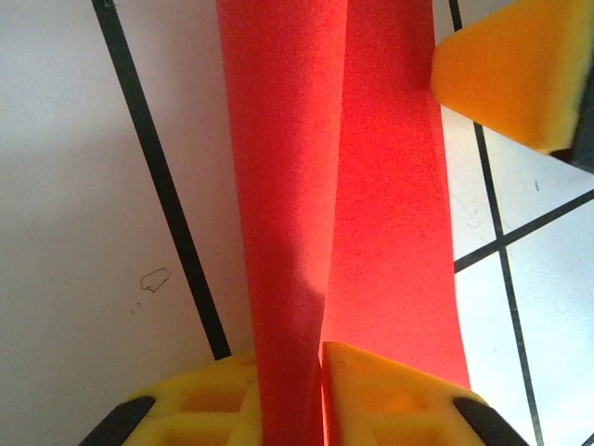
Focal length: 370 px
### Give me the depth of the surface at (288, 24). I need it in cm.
8.0 cm, roughly.

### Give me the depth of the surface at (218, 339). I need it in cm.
8.6 cm, roughly.

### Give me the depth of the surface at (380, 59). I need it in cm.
10.1 cm, roughly.

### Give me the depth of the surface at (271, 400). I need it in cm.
6.4 cm, roughly.

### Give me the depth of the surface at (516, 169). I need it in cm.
12.9 cm, roughly.

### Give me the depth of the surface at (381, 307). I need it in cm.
10.5 cm, roughly.

